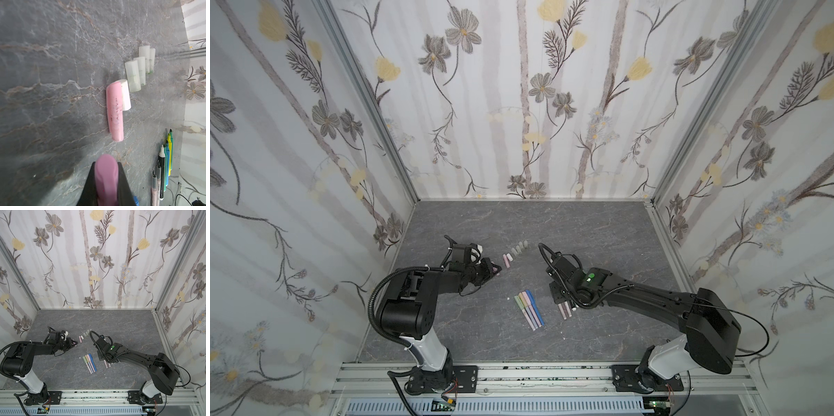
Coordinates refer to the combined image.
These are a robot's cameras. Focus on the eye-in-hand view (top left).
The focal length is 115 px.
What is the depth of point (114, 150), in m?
0.141
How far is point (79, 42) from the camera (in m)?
0.093
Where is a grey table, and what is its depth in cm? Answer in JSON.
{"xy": [10, 89], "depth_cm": 6.2}
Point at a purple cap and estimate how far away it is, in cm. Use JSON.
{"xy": [106, 176], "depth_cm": 7.0}
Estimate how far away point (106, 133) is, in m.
0.125
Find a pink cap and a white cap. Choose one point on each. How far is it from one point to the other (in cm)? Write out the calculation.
Pink cap: at (114, 114), depth ≈ 11.4 cm
White cap: at (125, 96), depth ≈ 12.6 cm
Gap in the image plane ≈ 2.1 cm
Depth gap = 12.6 - 11.4 = 1.2 cm
Distance = √(gap in the image plane² + depth gap²) = √(2.1² + 1.2²) = 2.4 cm
